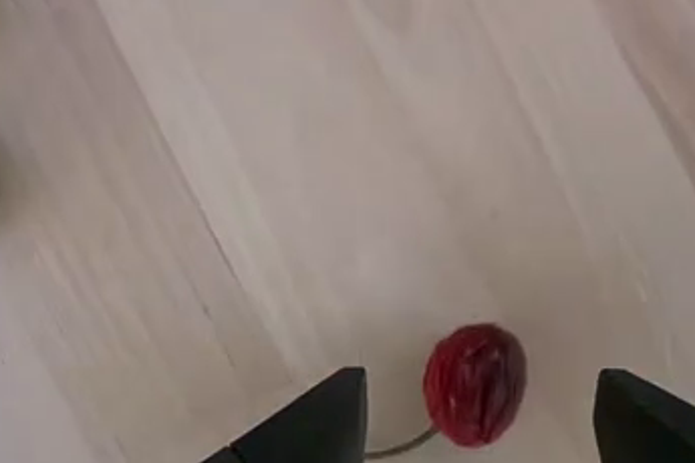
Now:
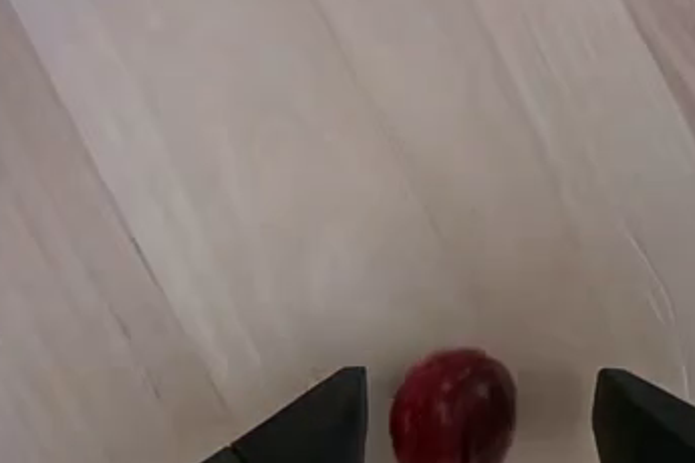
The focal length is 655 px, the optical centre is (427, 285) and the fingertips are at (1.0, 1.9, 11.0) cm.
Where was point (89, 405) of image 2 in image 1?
[176, 371]
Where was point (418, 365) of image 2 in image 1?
[445, 336]
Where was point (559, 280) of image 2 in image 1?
[561, 268]
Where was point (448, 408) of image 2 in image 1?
[470, 369]
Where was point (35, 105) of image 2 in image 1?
[135, 124]
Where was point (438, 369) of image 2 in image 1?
[461, 339]
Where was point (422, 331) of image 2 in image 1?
[447, 309]
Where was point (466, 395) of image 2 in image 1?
[484, 361]
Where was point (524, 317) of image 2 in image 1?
[533, 297]
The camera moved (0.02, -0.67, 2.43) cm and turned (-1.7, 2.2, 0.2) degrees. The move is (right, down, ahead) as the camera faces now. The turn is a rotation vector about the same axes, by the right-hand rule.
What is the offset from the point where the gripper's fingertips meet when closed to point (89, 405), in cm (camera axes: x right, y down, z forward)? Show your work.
In image 1: (176, 371)
Lens distortion: small
Corrected for the turn = (176, 371) rotated by (1.7, -2.2, -0.2) degrees = (148, 353)
Parallax in x = 148 - 89 = 59 px
Pixels from centre = 148 - 427 = -279 px
Depth = (focal length * move right - pixels from centre * move ahead) / parallax = (655 * 0.02 - (-279) * 2.43) / 59 = (13.1 - (-677.97)) / 59 = 691.07 / 59 = 11.7 cm
Right of the camera = (x - centre x) * depth / focal length = (89 - 427) * 11.7 / 655 = -6.0 cm
Down from the camera = (y - centre y) * depth / focal length = (405 - 285) * 11.7 / 655 = 2.1 cm
Offset = (right, down, depth) - fingertips = (-6.0, 2.1, 11.7) - (1.0, 1.9, 11.0) = (-7.0, 0.2, 0.7) cm
Between the fingers? no
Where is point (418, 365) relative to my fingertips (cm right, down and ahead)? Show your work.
In image 1: (445, 336)
Lens distortion: small
Corrected for the turn = (445, 336) rotated by (1.7, -2.2, -0.2) degrees = (420, 316)
Parallax in y = 316 - 365 = -49 px
Pixels from centre = 316 - 285 = 31 px
Depth = (focal length * move down - pixels from centre * move ahead) / parallax = (655 * (-0.67) - 31 * 2.43) / (-49) = (-438.85 - 75.33) / (-49) = -514.18 / (-49) = 10.5 cm
Right of the camera = (x - centre x) * depth / focal length = (418 - 427) * 10.5 / 655 = -0.1 cm
Down from the camera = (y - centre y) * depth / focal length = (365 - 285) * 10.5 / 655 = 1.3 cm
Offset = (right, down, depth) - fingertips = (-0.1, 1.3, 10.5) - (1.0, 1.9, 11.0) = (-1.1, -0.6, -0.5) cm
Between the fingers? yes
